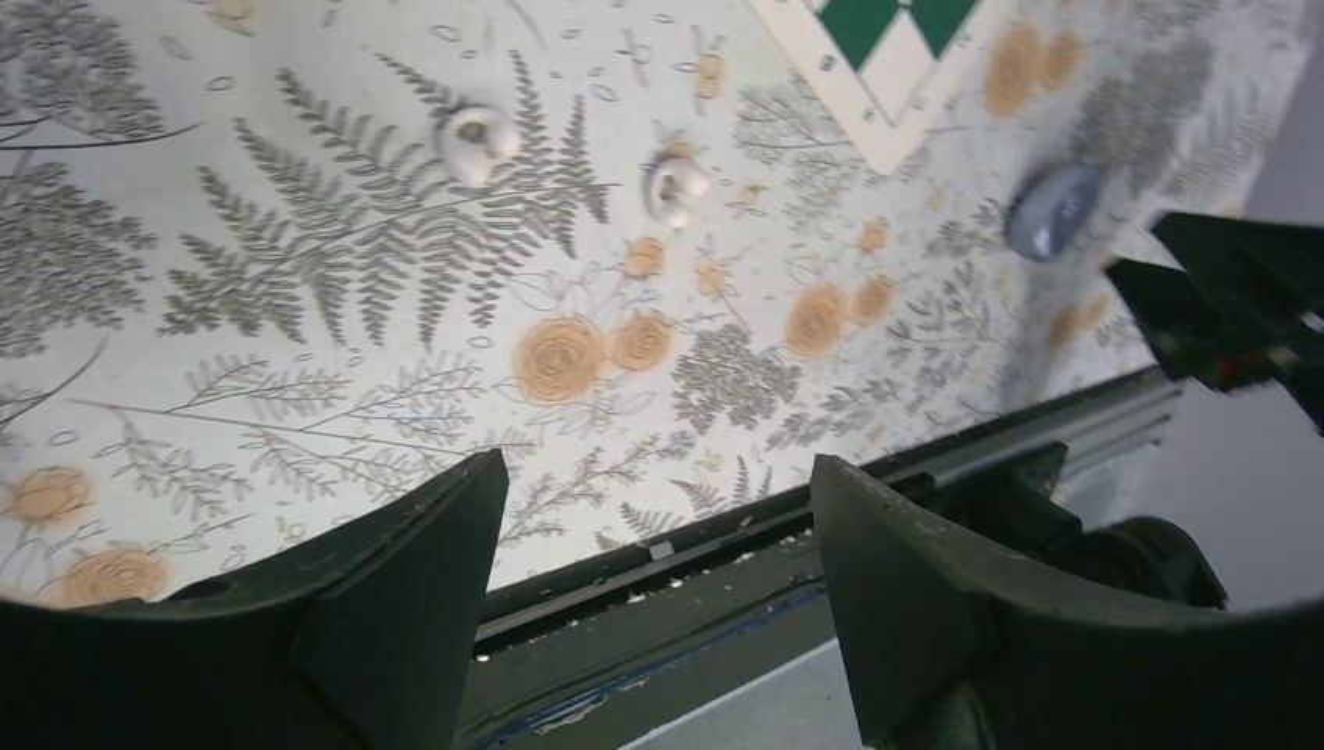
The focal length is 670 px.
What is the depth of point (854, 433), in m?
0.420
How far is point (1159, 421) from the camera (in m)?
0.683
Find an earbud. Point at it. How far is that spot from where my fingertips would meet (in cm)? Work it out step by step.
Where the fingertips would meet: pixel (655, 467), depth ≈ 14.9 cm
Earbud: pixel (480, 133), depth ≈ 22.9 cm
Forward = object depth − fingertip depth = 22.9 − 14.9 = 8.0 cm
Right of the fingertips ≈ -6.1 cm
Down from the fingertips ≈ -10.4 cm
Distance = √(forward² + right² + down²) = √(8.0² + (-6.1)² + (-10.4)²) = 14.5 cm
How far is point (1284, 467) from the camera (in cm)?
62.8
